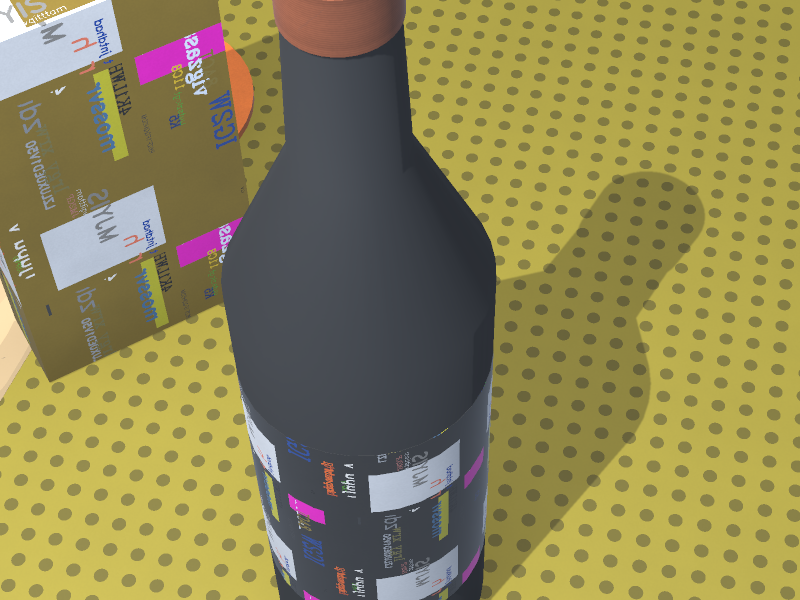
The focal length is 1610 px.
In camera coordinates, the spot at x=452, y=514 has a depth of 499 mm.
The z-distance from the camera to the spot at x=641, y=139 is 717 mm.
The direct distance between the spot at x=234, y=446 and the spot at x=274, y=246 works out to 230 mm.
